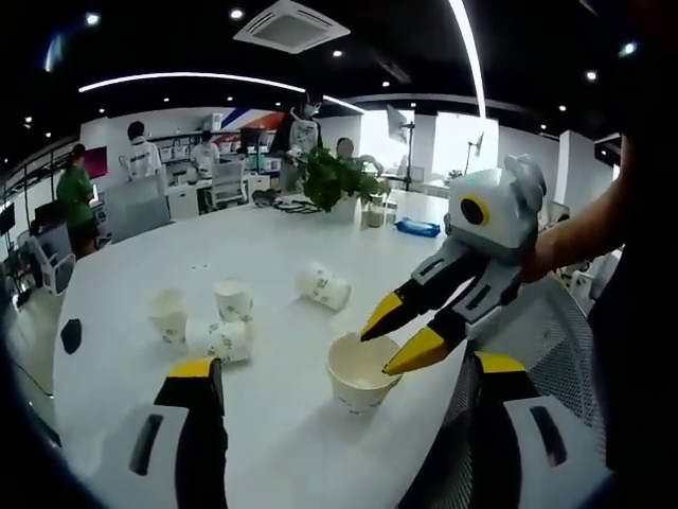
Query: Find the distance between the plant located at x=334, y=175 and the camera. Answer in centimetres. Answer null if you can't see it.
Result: 77.4
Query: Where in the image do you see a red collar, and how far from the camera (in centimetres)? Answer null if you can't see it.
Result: null
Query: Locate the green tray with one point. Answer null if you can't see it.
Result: null
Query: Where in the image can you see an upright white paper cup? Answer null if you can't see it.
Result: x=358, y=373
